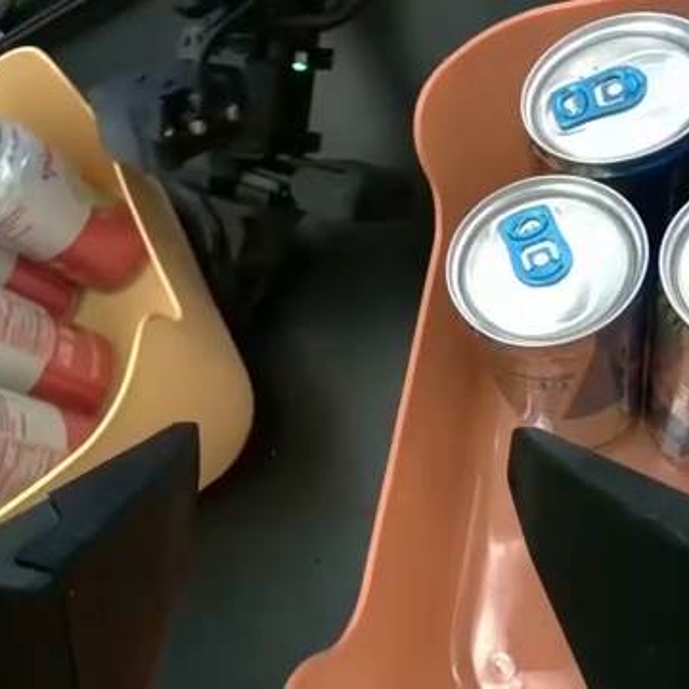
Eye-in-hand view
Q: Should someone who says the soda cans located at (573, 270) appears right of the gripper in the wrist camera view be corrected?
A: no
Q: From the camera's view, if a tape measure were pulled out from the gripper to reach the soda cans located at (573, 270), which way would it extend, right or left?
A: right
